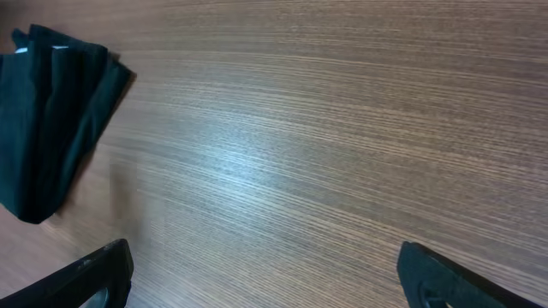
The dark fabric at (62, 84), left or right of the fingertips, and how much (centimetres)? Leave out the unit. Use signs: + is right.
-29
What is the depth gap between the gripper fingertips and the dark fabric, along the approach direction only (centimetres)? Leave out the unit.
31
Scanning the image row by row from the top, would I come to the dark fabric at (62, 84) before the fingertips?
yes
